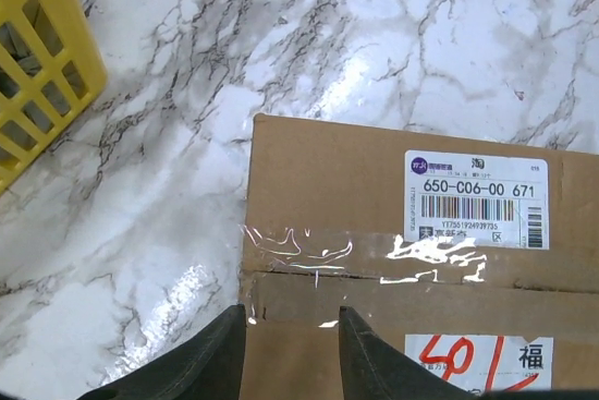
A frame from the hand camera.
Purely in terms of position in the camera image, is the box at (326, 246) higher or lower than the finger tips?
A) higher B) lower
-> A) higher
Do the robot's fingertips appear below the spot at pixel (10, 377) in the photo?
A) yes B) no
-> B) no
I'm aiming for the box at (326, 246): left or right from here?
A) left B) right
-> B) right
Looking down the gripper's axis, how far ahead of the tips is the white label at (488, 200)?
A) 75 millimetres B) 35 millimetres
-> A) 75 millimetres
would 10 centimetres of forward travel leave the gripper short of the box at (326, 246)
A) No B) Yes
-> A) No
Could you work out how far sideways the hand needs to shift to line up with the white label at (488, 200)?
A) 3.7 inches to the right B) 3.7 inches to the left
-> A) 3.7 inches to the right
